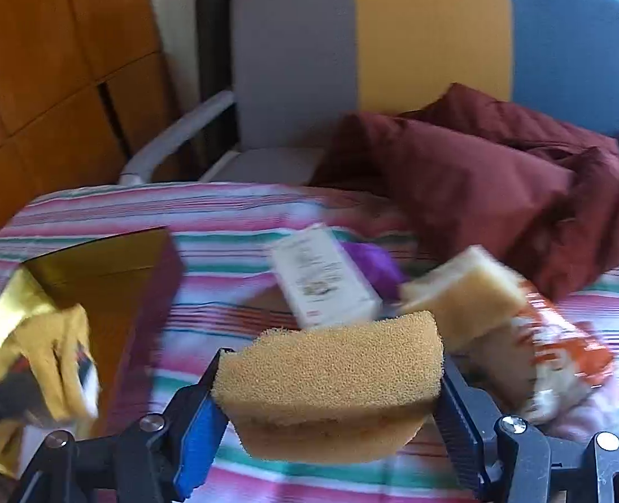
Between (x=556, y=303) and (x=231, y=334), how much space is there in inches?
11.47

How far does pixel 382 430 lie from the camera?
95 millimetres

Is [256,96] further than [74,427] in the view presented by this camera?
Yes

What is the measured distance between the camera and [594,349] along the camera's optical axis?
6.44 inches

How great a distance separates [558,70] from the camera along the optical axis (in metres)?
0.585

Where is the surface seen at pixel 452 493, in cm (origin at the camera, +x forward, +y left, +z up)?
(16.3, -8.6, -14.9)

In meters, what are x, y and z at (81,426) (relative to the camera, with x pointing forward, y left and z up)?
(0.213, 0.189, -0.141)

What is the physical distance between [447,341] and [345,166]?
0.969ft

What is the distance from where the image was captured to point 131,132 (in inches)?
43.81

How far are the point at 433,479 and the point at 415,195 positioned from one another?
236 millimetres

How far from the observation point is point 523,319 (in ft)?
0.613

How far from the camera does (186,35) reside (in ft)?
3.754

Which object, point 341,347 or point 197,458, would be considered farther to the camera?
point 341,347

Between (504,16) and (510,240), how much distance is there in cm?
67.8

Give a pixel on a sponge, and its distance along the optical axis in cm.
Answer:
[334,376], 9.1 cm

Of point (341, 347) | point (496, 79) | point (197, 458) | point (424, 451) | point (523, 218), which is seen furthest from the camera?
point (496, 79)

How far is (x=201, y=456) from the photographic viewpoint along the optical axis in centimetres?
7.4

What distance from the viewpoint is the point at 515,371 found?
179mm
